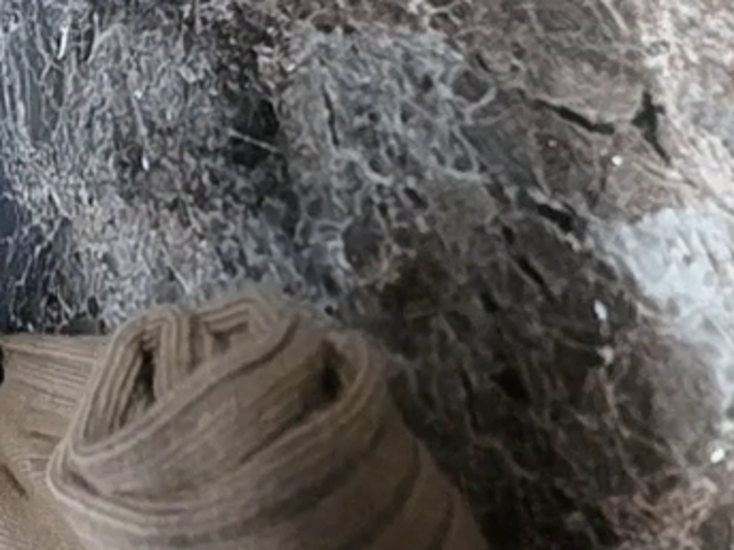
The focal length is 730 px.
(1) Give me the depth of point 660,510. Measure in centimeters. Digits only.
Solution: 7.5
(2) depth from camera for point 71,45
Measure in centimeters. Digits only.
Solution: 12.3
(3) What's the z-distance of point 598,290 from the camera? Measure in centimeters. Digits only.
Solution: 7.8
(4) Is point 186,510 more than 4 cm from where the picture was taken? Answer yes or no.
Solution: yes
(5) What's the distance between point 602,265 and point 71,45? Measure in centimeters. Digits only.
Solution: 10.1
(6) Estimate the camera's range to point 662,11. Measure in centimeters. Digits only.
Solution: 7.2
